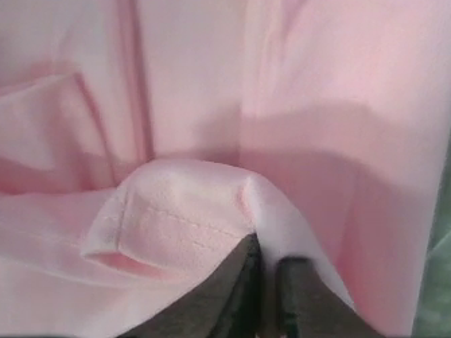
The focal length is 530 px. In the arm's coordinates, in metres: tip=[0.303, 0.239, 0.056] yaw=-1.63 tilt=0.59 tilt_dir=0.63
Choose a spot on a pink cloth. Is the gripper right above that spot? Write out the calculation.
Pink cloth: pixel (160, 59)
Going straight down, the gripper lands at: (318, 193)
Error right in the image ~ -0.062 m
Error up in the image ~ 0.040 m
Image right, in the arm's axes = (cos(yaw), sin(yaw)) = (cos(-1.63), sin(-1.63)) = (-0.059, -0.998)
Image up, in the arm's axes = (-sin(yaw), cos(yaw)) = (0.998, -0.059)
Move = error right * image right + error up * image up = -0.062 * (-0.059, -0.998) + 0.040 * (0.998, -0.059) = (0.044, 0.060) m
Target = tip + move = (0.303, 0.239) + (0.044, 0.060) = (0.347, 0.299) m
Length of the move = sqrt(0.044**2 + 0.060**2) = 0.074 m
Lined up (within 0.02 m)? 0.074 >= 0.02, so no
